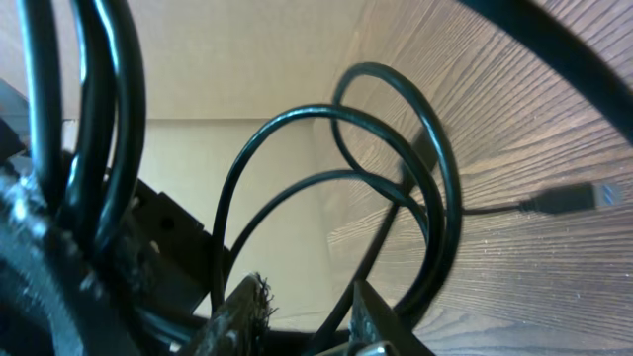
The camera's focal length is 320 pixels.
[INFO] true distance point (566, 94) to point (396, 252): 14 inches
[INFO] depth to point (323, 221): 41 inches
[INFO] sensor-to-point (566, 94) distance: 10 inches
